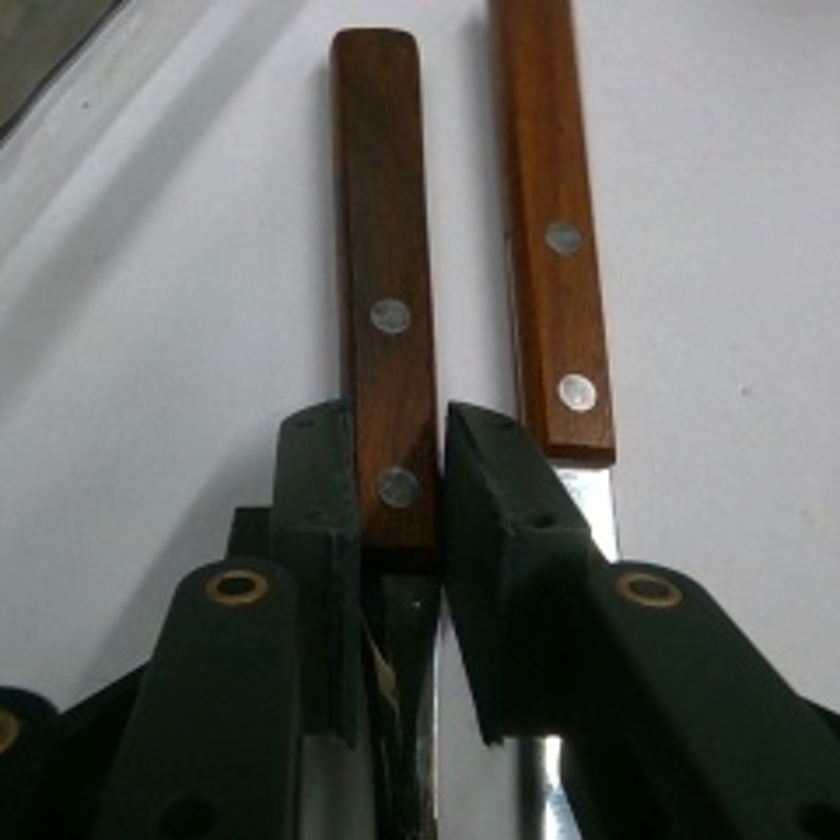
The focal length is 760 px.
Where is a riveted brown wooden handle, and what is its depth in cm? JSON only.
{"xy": [537, 89], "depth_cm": 13.4}
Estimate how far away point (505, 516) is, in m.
0.073
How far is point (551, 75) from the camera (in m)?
0.136
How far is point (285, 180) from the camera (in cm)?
13.5
